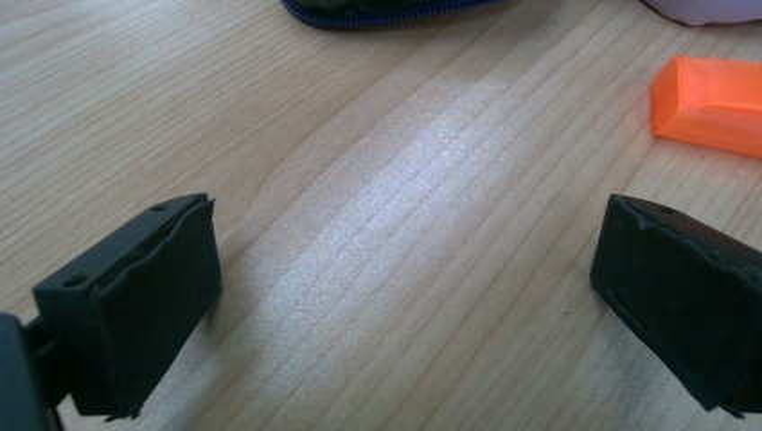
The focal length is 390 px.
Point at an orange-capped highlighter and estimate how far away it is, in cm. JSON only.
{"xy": [705, 88], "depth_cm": 10.4}
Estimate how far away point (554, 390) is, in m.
0.088
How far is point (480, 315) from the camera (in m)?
0.094
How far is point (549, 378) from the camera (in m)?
0.089
